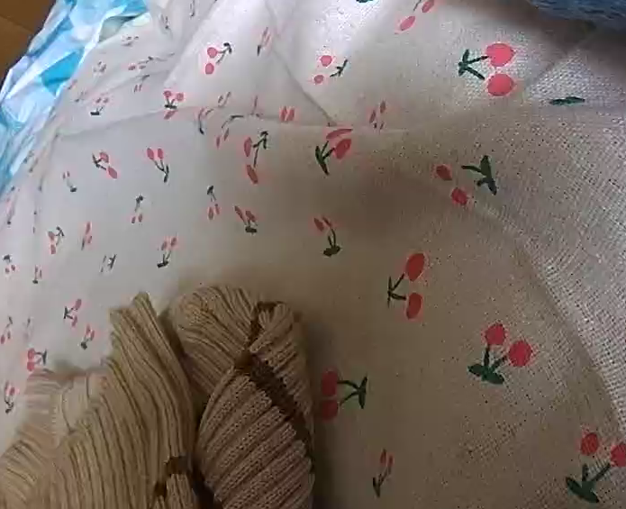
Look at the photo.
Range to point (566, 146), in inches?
About 4.1 inches from the camera.
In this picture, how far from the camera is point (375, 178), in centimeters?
The camera is 14.1 centimeters from point (375, 178).
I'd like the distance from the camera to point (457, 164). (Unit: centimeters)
Approximately 12.1 centimeters.
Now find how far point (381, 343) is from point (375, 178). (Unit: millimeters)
Looks like 35 millimeters.
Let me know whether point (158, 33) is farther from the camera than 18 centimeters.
yes
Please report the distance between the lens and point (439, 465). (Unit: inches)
I'd say 4.6 inches.
